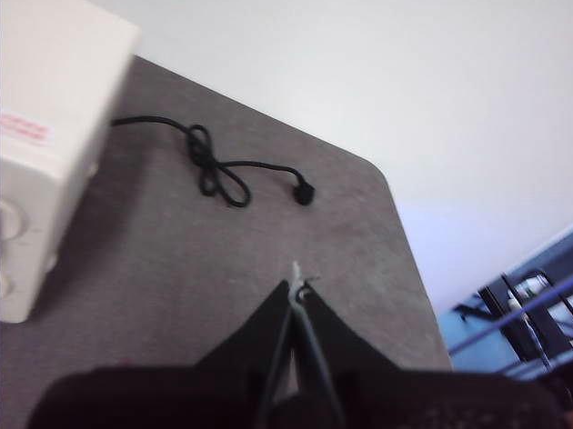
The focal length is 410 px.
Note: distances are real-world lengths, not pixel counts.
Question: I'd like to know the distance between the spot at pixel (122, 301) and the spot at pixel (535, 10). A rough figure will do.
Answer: About 79 cm.

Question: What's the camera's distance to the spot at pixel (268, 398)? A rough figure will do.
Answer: About 8 cm.

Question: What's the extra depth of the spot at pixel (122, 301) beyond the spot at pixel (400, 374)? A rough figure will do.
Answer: About 36 cm.

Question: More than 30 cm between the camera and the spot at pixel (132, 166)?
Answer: Yes.

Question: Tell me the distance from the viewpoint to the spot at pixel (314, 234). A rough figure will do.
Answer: About 65 cm.

